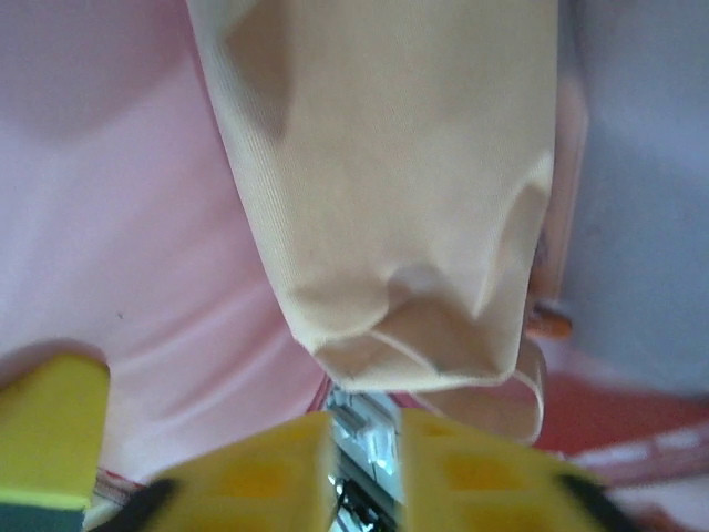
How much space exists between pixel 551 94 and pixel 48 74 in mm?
137

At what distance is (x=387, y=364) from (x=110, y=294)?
0.323 feet

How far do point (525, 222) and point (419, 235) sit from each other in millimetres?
37

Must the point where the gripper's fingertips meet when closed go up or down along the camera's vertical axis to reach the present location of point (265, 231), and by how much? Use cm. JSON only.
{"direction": "up", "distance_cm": 4.5}

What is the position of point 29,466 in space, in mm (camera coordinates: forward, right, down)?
(111, -83, 50)

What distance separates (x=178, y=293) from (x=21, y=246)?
5.3cm

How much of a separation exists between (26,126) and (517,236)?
14.3 cm

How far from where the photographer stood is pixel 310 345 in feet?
0.532

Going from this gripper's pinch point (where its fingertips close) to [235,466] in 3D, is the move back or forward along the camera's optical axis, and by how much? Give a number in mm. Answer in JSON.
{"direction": "back", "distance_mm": 23}

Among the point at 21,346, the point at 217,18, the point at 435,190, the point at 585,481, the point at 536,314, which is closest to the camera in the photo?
the point at 585,481

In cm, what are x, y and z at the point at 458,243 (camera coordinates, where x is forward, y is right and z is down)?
(15.9, 3.8, -1.0)

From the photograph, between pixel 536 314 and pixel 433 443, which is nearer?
pixel 433 443

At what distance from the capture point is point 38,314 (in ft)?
0.386

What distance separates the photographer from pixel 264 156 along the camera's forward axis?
0.364 ft

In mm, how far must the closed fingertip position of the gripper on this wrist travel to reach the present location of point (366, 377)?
80

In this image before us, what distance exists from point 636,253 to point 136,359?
0.581ft

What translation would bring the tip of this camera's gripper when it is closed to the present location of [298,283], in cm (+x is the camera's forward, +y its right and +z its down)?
(4.3, -1.9, -3.1)

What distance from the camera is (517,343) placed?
0.156 m

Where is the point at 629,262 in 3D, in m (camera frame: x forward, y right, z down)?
(0.153, 0.097, -0.003)

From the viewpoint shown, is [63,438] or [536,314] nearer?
[63,438]

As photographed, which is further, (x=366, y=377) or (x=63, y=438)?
(x=366, y=377)

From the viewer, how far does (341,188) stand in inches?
5.48

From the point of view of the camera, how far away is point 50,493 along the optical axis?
11.3 cm

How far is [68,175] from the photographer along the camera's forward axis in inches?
4.21

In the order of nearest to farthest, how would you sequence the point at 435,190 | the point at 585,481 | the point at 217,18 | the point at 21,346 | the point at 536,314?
the point at 585,481, the point at 217,18, the point at 21,346, the point at 435,190, the point at 536,314

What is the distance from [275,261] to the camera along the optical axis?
0.426 feet

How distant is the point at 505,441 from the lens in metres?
0.073
